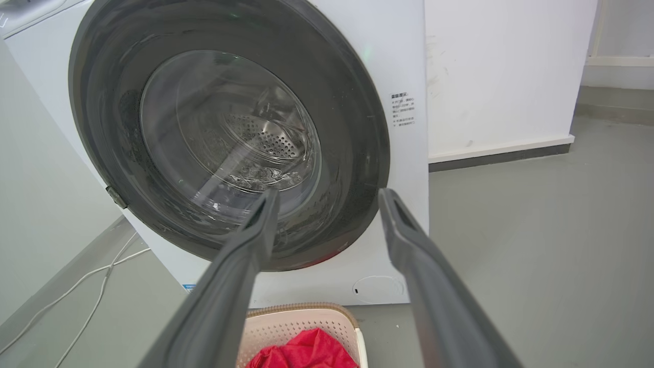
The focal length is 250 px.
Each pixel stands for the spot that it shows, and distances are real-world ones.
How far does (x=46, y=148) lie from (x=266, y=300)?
1.167 meters

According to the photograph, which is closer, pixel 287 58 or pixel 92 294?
pixel 287 58

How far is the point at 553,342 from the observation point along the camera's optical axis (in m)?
0.485

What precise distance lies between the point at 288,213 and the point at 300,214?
2.8 cm

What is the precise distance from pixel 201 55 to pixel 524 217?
91.5cm

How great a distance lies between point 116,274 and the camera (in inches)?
39.37

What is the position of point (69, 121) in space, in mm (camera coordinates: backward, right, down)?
(-408, -440, -107)

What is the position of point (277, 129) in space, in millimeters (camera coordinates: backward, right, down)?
(-440, -87, -96)

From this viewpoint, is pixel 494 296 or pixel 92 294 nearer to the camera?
pixel 494 296

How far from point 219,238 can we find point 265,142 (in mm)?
212

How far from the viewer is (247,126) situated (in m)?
0.444

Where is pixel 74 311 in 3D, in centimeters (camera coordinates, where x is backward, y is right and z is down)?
(-87.9, -92.8, 47.0)

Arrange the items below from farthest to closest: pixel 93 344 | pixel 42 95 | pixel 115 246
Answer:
pixel 115 246 → pixel 93 344 → pixel 42 95

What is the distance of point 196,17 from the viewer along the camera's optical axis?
0.946 feet

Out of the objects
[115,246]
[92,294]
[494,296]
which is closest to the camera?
[494,296]

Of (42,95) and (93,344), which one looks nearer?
(42,95)

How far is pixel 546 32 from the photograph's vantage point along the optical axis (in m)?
0.741

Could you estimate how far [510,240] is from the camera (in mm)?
701

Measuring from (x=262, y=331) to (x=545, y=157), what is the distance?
3.779ft

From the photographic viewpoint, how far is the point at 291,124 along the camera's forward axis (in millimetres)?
424

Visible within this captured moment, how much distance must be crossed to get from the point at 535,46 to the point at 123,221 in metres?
1.973

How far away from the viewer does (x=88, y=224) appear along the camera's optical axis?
1180mm

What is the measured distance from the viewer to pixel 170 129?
1.424ft
